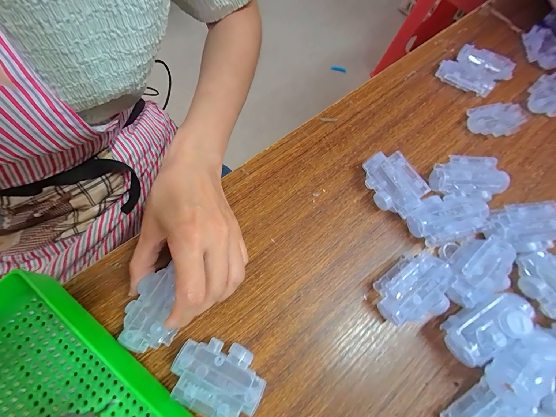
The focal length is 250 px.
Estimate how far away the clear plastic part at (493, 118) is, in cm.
30.7
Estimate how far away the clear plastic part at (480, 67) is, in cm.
33.1
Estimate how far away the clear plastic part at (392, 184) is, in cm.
25.2
